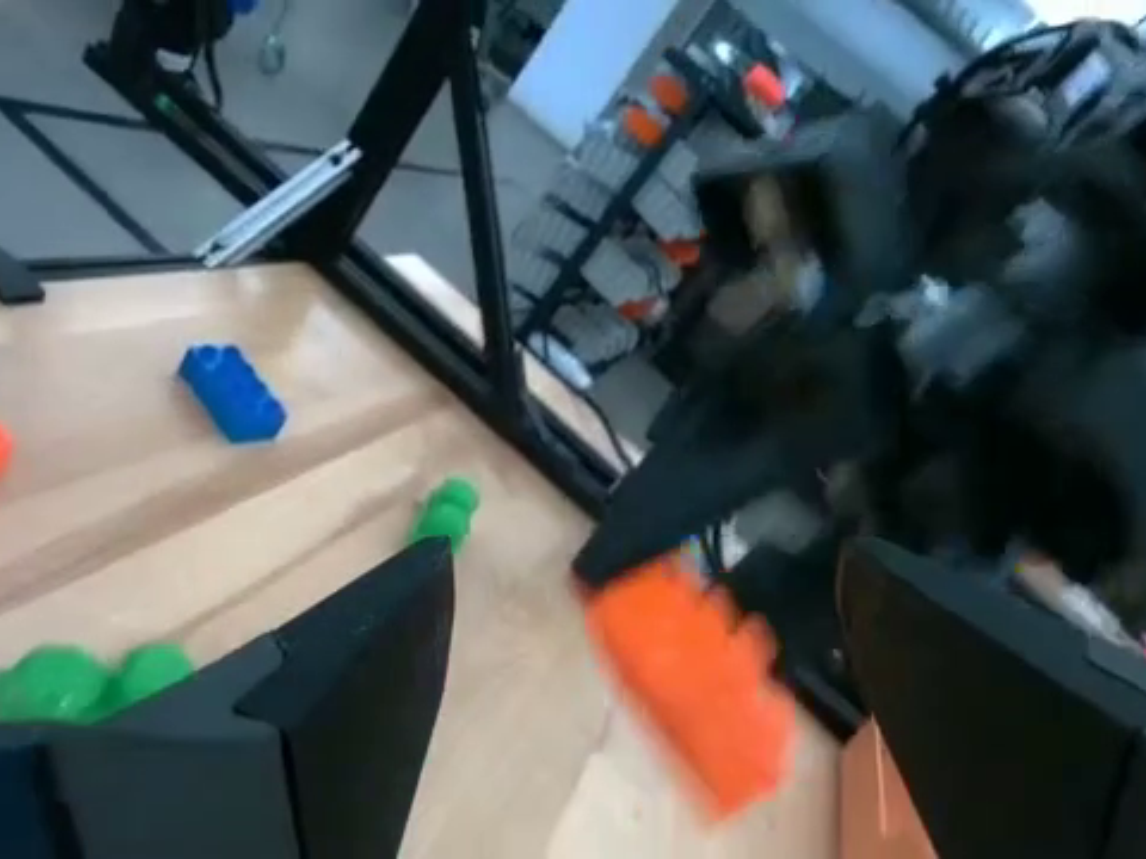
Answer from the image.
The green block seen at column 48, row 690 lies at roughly 0.248 metres from the camera.
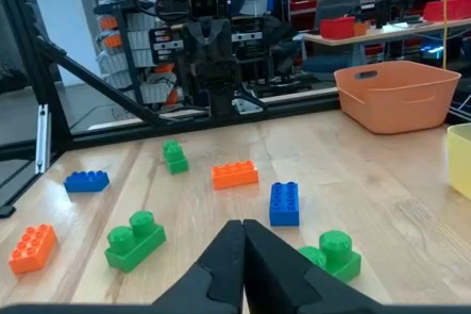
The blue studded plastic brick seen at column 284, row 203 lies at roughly 0.385 metres from the camera.
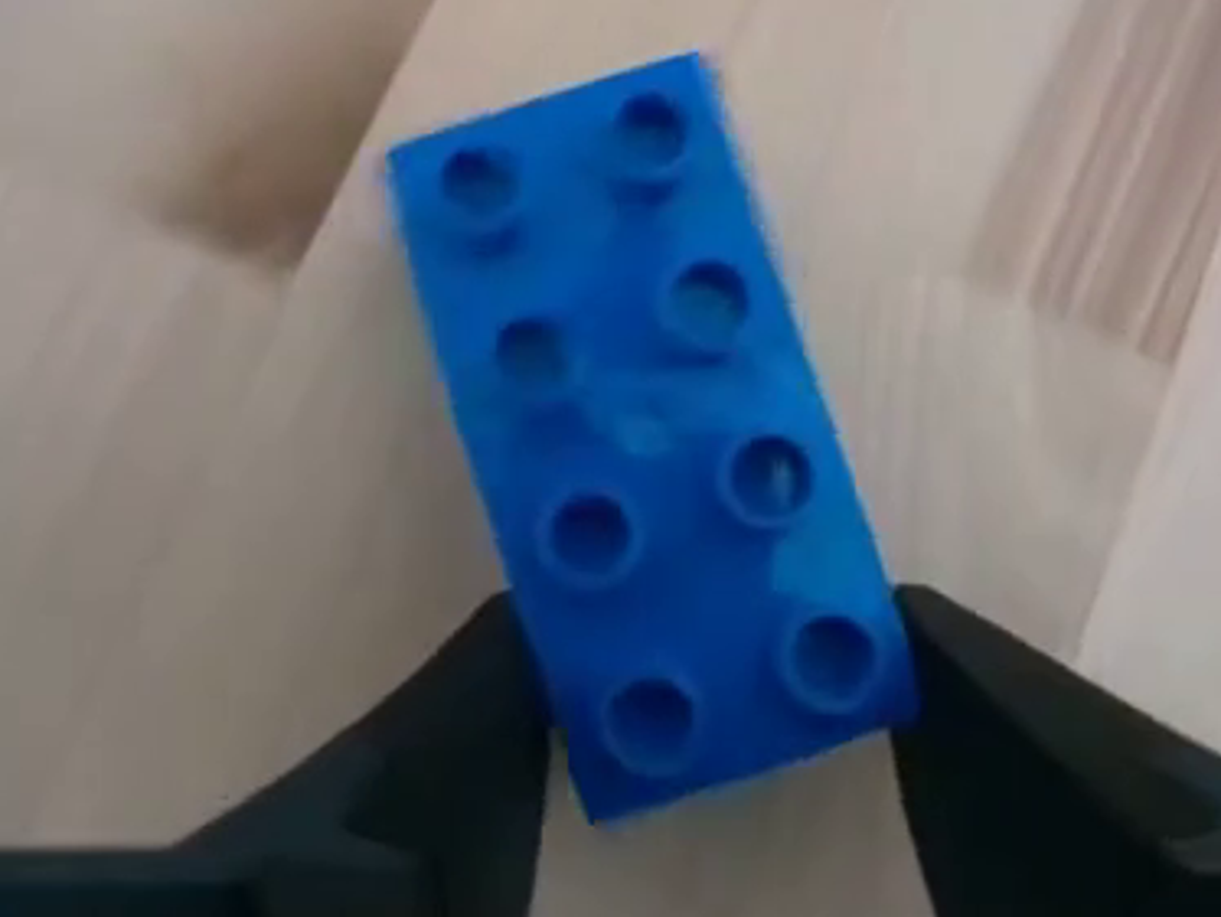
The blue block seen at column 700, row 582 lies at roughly 0.087 metres from the camera.
